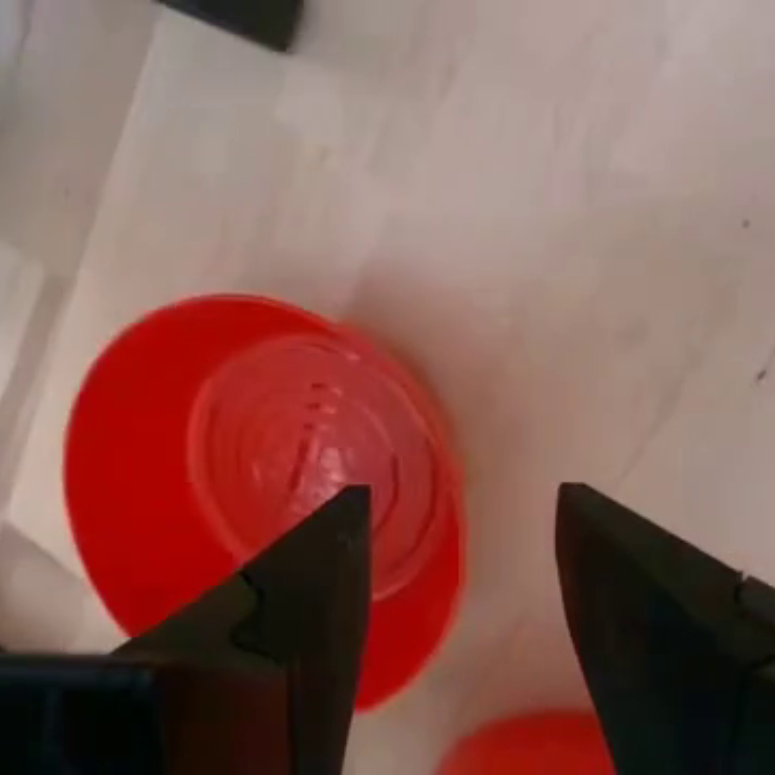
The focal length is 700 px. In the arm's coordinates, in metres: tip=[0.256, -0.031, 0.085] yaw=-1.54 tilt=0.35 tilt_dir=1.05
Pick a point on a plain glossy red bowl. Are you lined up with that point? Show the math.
Plain glossy red bowl: at (265, 485)
Going straight down, the gripper lands at: (516, 406)
Gap right in the picture ≈ -0.077 m
Gap up in the picture ≈ -0.028 m
Picture right, in the arm's axes = (cos(yaw), sin(yaw)) = (cos(-1.54), sin(-1.54)) = (0.031, -1.000)
Picture up, in the arm's axes = (-sin(yaw), cos(yaw)) = (1.000, 0.031)
Move = gap right * picture right + gap up * picture up = -0.077 * (0.031, -1.000) + (-0.028) * (1.000, 0.031) = (-0.030, 0.076) m
Target = tip + move = (0.256, -0.031) + (-0.030, 0.076) = (0.226, 0.045) m
Length of the move = sqrt((-0.030)^2 + 0.076^2) = 0.082 m
Lined up (within 0.02 m)? 0.082 >= 0.02, so no
